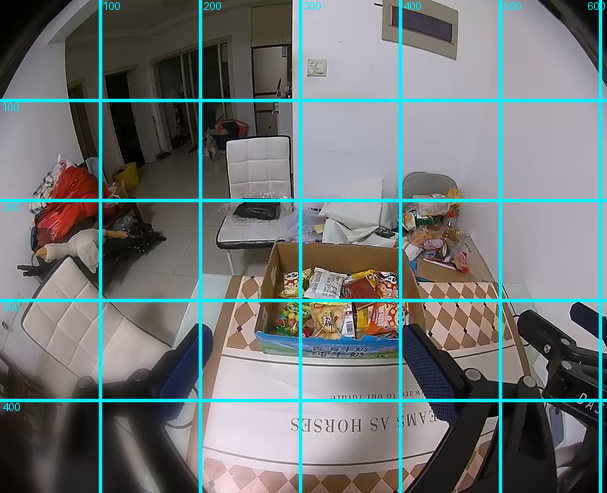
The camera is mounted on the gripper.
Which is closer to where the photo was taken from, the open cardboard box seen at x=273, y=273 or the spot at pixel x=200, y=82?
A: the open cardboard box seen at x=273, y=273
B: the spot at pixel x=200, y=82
A

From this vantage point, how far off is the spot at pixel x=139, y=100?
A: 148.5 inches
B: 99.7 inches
B

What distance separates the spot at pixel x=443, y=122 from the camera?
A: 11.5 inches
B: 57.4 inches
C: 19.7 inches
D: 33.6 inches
D

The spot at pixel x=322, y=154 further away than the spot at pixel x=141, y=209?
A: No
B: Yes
A

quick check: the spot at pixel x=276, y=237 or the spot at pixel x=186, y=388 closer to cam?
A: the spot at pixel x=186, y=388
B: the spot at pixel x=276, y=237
A

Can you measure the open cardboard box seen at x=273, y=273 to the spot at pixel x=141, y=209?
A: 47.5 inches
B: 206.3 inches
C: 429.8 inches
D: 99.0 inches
D

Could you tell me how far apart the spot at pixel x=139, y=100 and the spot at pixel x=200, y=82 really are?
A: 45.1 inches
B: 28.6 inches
A

